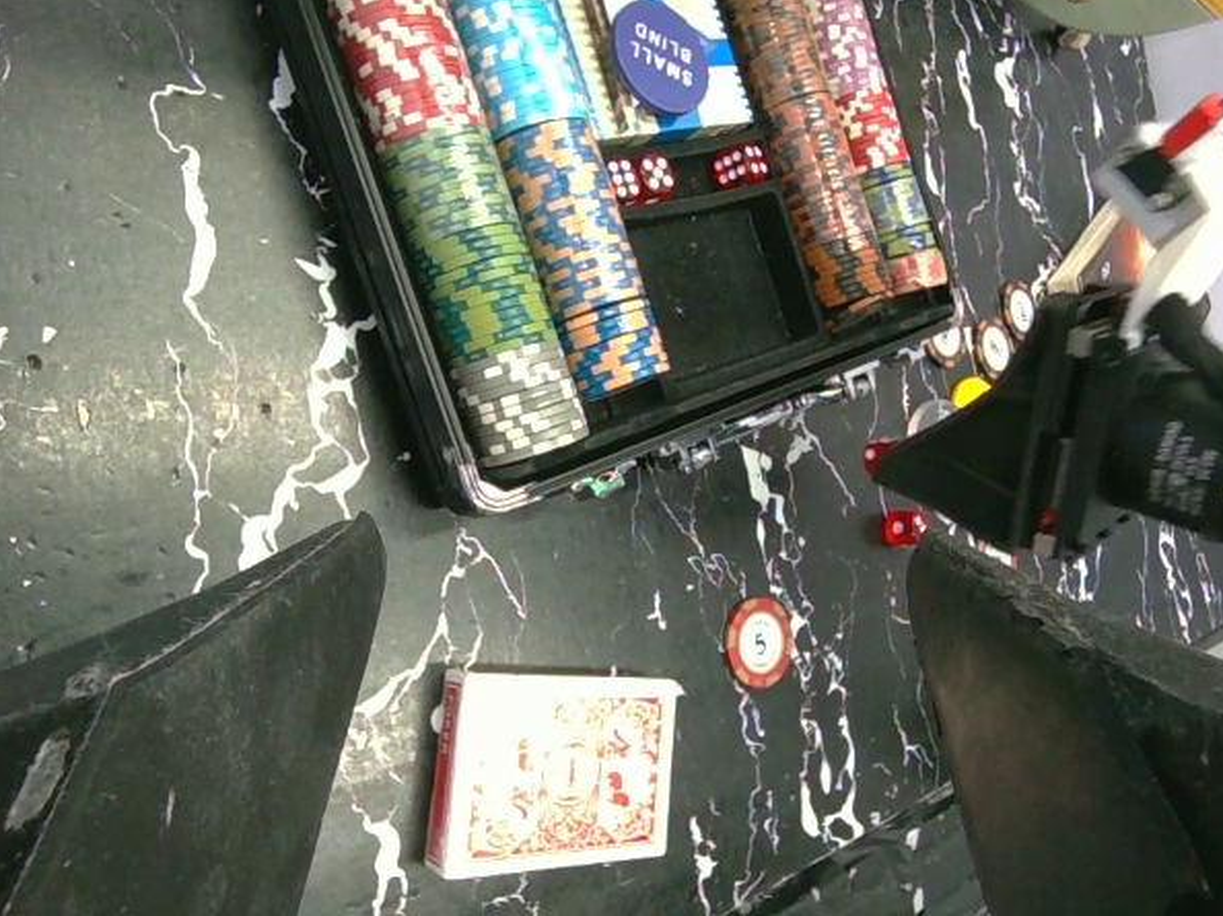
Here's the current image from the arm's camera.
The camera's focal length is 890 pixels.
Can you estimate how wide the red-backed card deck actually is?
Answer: About 0.065 meters.
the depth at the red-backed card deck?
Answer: Looks like 0.315 meters.
